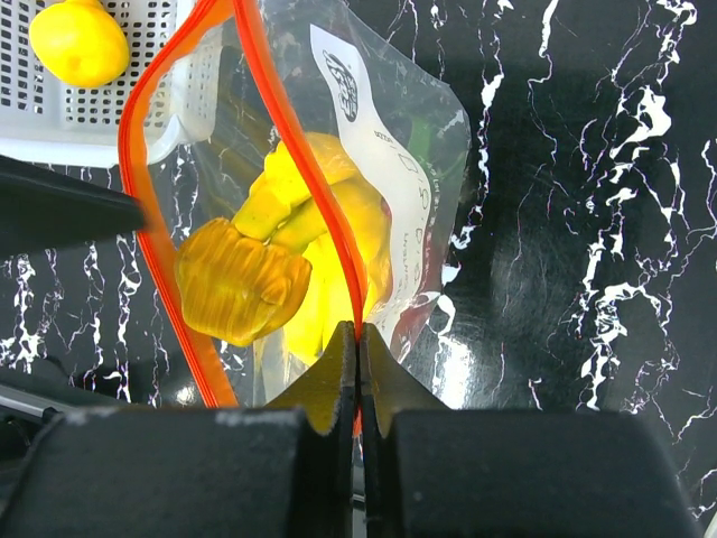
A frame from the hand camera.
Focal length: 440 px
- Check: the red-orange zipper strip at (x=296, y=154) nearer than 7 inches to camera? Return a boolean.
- True
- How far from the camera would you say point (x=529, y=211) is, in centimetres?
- It's roughly 36.5 centimetres from the lens.
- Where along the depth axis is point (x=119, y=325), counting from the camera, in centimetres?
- Depth: 47.2 centimetres.
